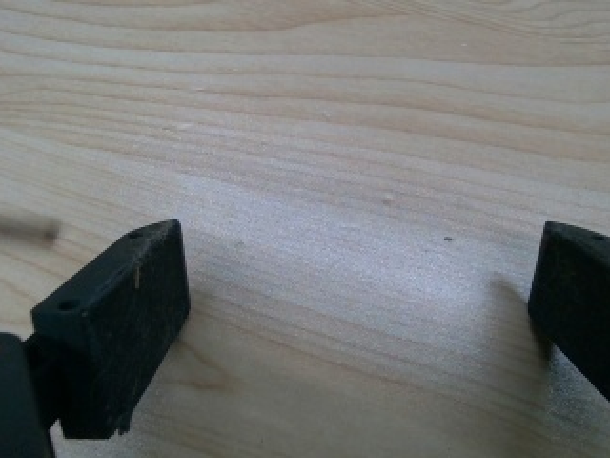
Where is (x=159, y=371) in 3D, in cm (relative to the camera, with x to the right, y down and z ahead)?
(-3.3, 3.2, 9.4)

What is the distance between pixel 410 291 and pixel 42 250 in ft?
0.309

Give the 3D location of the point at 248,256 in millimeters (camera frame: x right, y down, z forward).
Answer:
(-14, 7, 106)

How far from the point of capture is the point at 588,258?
69mm

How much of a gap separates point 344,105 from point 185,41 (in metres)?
0.061

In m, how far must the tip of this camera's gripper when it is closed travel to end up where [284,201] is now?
0.024

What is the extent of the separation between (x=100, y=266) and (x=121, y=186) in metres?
0.059

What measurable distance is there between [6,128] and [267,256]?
9.2 centimetres

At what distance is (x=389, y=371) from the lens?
0.301 feet

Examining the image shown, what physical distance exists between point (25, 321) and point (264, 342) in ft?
0.187

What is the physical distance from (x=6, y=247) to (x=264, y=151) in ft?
0.235

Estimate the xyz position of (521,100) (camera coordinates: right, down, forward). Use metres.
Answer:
(0.067, -0.040, 0.126)

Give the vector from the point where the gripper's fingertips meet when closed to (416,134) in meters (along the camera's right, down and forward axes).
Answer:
(0.019, -0.034, 0.009)

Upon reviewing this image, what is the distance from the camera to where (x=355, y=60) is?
0.136 m

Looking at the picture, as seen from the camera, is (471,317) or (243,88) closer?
(471,317)

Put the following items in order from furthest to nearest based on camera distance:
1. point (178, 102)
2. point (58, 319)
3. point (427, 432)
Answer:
point (178, 102) → point (427, 432) → point (58, 319)

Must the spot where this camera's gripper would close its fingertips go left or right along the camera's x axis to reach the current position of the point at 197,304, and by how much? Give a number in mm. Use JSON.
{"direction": "left", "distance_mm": 40}

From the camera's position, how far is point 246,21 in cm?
14.7

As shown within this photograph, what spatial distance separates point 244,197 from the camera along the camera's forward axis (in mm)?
114

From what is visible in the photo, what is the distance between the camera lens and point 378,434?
8.6 centimetres

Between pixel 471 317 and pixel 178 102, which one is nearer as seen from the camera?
pixel 471 317

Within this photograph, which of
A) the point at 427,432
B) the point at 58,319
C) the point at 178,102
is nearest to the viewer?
the point at 58,319

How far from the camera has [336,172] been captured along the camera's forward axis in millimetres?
116

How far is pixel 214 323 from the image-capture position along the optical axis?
0.323 feet

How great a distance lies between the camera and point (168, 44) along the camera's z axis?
14.2 centimetres

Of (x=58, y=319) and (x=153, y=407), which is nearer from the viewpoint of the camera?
(x=58, y=319)

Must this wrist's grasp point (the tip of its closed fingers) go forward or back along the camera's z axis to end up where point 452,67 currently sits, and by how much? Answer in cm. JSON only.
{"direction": "forward", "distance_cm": 2.1}
